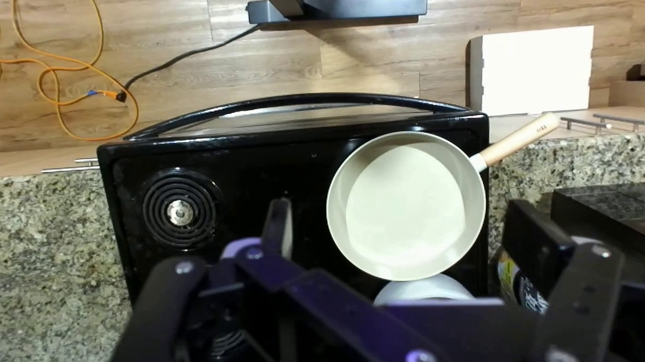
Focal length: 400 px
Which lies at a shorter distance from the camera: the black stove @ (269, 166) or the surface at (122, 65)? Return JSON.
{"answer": "black stove @ (269, 166)"}
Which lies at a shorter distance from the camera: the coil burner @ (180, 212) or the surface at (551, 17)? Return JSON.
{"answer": "coil burner @ (180, 212)"}
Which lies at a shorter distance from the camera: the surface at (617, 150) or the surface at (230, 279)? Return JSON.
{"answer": "surface at (230, 279)"}
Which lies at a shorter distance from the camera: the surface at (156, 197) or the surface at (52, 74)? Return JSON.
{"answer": "surface at (156, 197)"}
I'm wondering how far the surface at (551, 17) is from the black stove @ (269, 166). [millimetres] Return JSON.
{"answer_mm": 1368}
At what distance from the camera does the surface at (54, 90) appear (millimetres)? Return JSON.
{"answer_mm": 1630}
